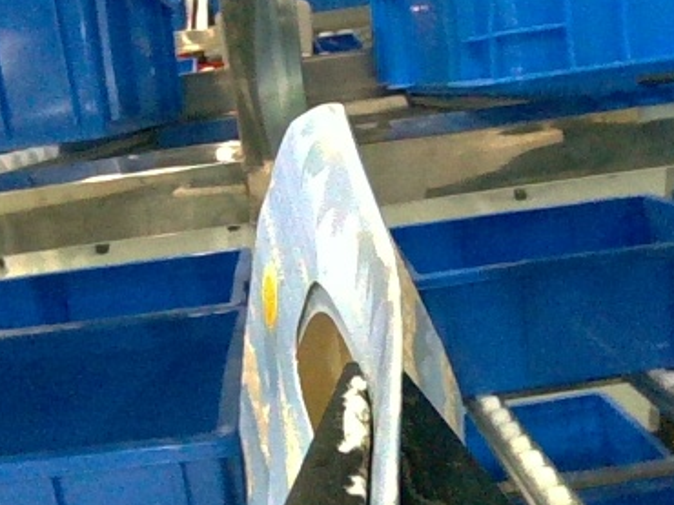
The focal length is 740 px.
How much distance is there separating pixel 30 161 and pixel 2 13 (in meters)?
0.165

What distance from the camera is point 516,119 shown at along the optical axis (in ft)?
1.309

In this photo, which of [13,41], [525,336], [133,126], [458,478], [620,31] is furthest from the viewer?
[525,336]

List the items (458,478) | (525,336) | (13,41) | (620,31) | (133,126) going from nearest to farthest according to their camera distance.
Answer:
(458,478)
(620,31)
(13,41)
(133,126)
(525,336)

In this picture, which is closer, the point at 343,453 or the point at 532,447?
the point at 343,453

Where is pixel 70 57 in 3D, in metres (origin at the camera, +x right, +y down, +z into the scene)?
(-0.246, -0.181, 0.657)

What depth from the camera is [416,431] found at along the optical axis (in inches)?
3.19

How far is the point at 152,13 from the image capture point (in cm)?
90.3

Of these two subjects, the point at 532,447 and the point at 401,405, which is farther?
the point at 532,447

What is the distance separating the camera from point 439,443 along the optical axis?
7.9cm

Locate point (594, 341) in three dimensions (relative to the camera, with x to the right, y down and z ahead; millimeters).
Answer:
(331, 114, 964)

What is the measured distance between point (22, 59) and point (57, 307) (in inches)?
25.27

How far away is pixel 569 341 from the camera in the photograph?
37.85 inches

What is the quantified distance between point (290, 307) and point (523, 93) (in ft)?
0.992

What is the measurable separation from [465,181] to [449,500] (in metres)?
0.344

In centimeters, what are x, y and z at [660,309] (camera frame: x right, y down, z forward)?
(41.3, 7.1, 95.8)

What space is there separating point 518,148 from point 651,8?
96 millimetres

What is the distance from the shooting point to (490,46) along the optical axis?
0.381 meters

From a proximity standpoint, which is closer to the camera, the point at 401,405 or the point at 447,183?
the point at 401,405

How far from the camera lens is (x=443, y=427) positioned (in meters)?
0.081

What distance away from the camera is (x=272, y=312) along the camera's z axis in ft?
0.543

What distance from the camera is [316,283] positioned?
0.427 ft

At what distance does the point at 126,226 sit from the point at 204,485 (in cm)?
24.7
